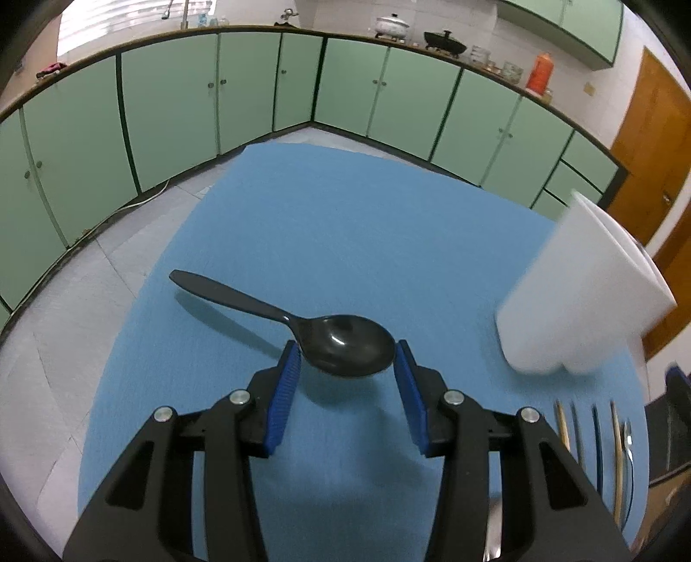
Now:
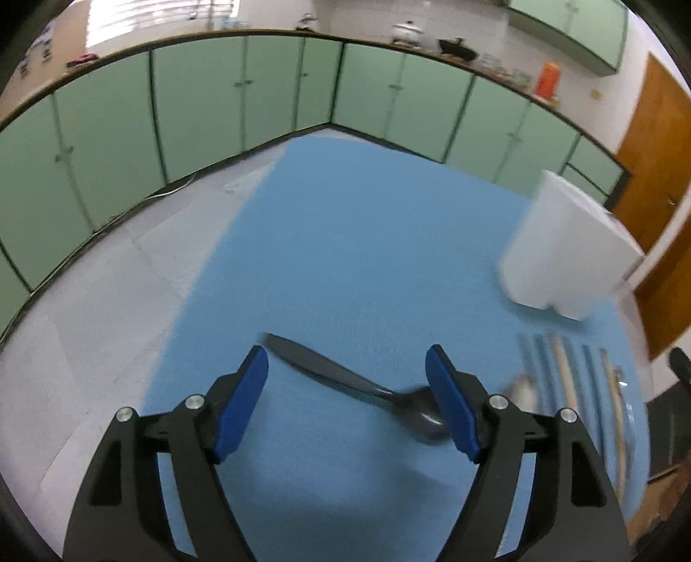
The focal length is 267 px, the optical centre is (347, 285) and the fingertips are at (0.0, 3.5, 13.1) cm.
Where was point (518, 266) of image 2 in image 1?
[522, 323]
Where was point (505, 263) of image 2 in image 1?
[505, 312]
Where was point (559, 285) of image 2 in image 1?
[570, 339]
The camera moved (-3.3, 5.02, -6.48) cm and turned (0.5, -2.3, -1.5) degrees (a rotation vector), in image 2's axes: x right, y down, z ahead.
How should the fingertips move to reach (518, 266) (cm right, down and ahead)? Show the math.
In image 1: (522, 323)
Lens distortion: too large to triangulate
Depth by eye: about 22.1 cm
Right of the camera: about 16.7 cm
Down from the camera: about -1.8 cm
Offset = (right, down, depth) - fingertips = (16.7, -1.8, 22.1) - (0.0, 3.5, 13.1) = (16.7, -5.3, 9.0) cm
Is that point where the fingertips would close? no
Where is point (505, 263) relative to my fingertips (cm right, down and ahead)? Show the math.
In image 1: (505, 312)
Lens distortion: too large to triangulate
Depth by eye: about 24.3 cm
Right of the camera: about 16.4 cm
Down from the camera: about -2.3 cm
Offset = (right, down, depth) - fingertips = (16.4, -2.3, 24.3) - (0.0, 3.5, 13.1) = (16.4, -5.8, 11.2) cm
Is that point where the fingertips would close? no
